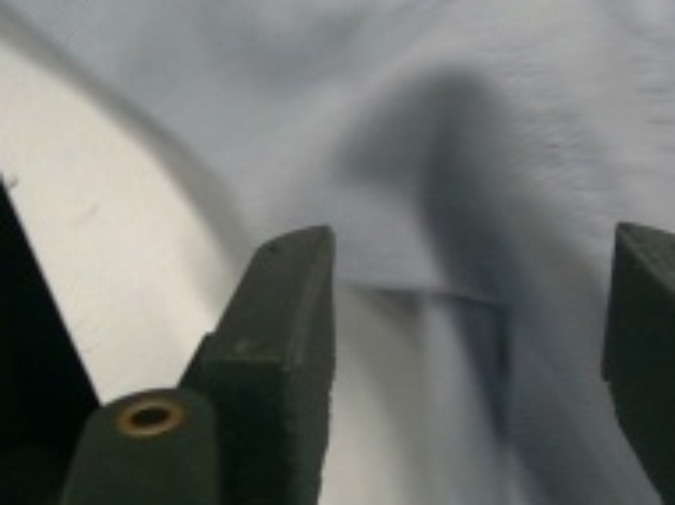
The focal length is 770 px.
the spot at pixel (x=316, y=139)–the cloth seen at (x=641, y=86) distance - 88 millimeters
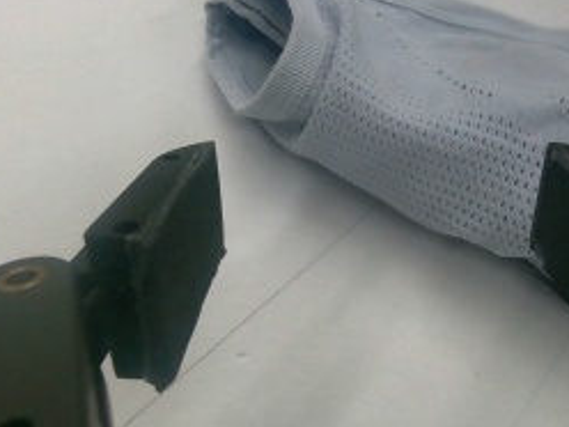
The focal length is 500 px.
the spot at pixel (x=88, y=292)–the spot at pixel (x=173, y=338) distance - 17 millimeters
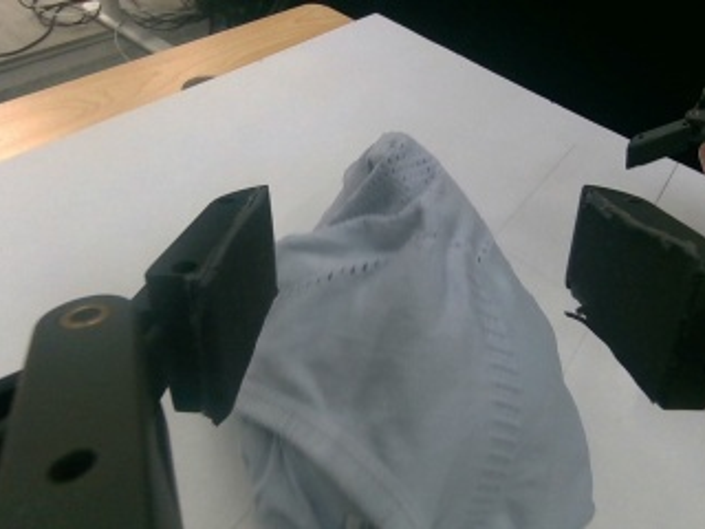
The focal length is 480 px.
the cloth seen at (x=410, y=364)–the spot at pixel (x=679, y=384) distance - 92 millimeters
